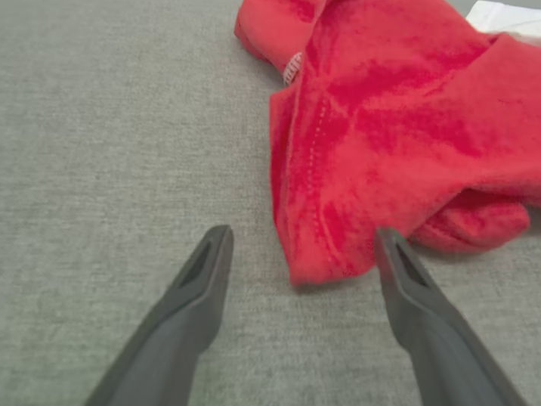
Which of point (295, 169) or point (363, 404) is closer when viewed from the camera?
point (363, 404)

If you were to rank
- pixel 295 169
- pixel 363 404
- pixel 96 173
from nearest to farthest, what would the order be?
pixel 363 404 < pixel 295 169 < pixel 96 173

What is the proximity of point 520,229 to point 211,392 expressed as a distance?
10.5 centimetres

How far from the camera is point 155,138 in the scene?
15.1cm

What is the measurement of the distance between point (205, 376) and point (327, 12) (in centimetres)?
13.5

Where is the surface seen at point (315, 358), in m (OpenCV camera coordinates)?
(0.012, 0.043, 0.101)

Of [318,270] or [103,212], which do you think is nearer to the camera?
[318,270]

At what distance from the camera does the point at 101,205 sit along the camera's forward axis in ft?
0.423

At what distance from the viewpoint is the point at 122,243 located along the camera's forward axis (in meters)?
0.121

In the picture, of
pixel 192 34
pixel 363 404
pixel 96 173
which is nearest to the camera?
pixel 363 404

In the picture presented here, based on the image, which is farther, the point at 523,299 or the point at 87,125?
the point at 87,125

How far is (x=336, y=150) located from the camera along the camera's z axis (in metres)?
0.127

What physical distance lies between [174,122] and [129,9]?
12.1 centimetres

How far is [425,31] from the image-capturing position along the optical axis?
0.473 ft

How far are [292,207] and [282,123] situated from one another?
0.106ft

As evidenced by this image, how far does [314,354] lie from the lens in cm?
10.2

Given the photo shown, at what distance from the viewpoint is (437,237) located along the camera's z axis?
0.116 meters

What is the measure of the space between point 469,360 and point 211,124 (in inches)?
5.09

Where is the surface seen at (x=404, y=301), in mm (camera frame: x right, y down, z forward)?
(28, 21, 76)

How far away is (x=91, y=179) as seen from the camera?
0.447ft

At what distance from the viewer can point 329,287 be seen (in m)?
0.113

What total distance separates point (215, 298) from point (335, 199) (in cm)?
5.2

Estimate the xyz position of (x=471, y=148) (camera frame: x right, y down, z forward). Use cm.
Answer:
(7.2, -2.0, 12.5)
